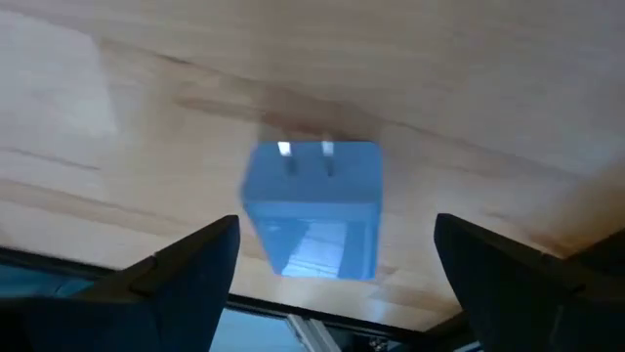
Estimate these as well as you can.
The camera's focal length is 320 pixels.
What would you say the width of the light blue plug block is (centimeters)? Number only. 4.4
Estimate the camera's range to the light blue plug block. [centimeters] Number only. 10.3
